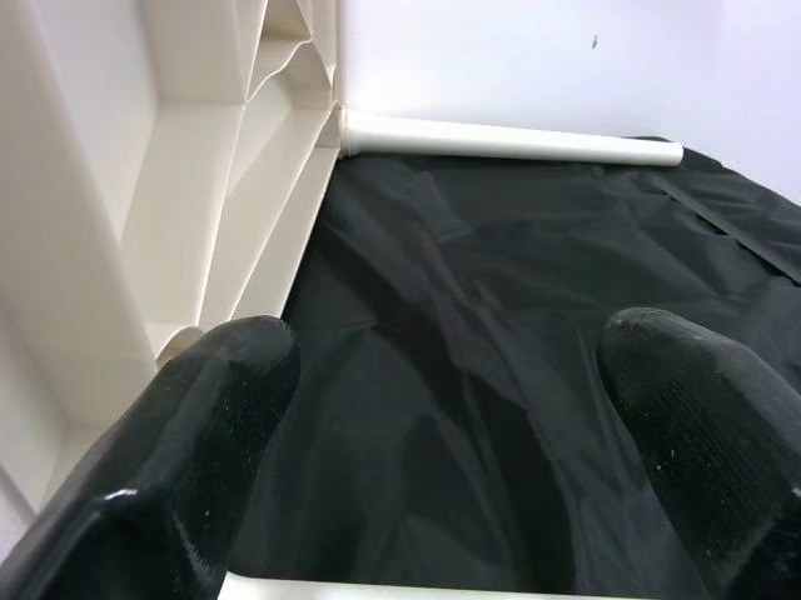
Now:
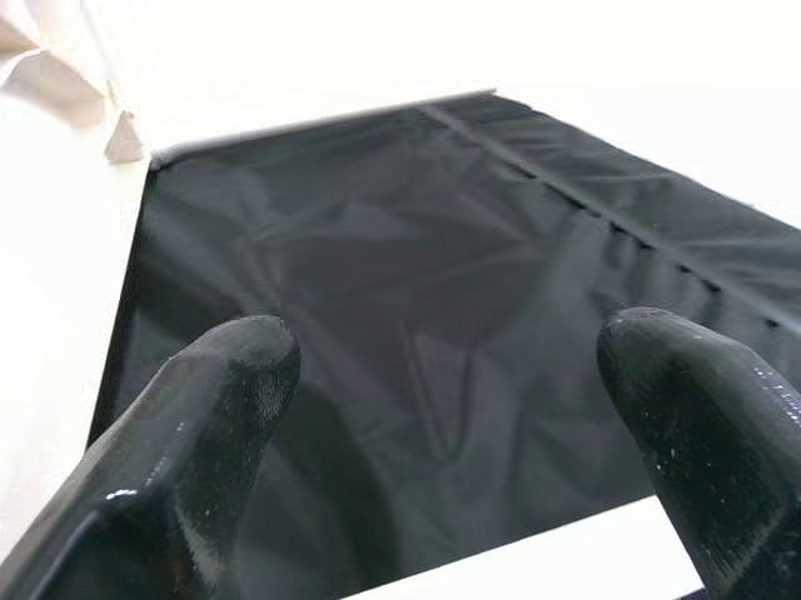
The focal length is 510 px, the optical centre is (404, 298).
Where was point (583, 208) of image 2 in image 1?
[782, 274]
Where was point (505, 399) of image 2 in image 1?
hidden
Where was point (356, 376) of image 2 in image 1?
[538, 386]
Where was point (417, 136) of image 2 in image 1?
[598, 173]
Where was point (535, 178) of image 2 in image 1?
[726, 234]
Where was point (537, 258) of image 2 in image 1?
[729, 314]
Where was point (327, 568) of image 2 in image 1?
[504, 559]
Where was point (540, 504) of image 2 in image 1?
hidden
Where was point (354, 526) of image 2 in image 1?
[533, 528]
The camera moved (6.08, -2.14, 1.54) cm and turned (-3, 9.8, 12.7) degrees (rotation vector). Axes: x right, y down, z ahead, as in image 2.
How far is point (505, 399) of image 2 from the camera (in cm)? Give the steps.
In image 1: hidden, so can't triangulate
Depth: about 26.9 cm
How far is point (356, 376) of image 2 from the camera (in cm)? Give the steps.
In image 1: (538, 386)
Lens distortion: small
With the camera's turn undone = (538, 386) rotated by (3, -9.8, -12.7) degrees = (460, 336)
Disparity in x = 460 - 356 = 104 px
Pixels from centre = 460 - 404 = 56 px
Depth = (focal length * move right - pixels from centre * move ahead) / disparity = (510 * 6.08 - 56 * 1.54) / 104 = (3100.8 - 86.24) / 104 = 3014.56 / 104 = 29.0 cm
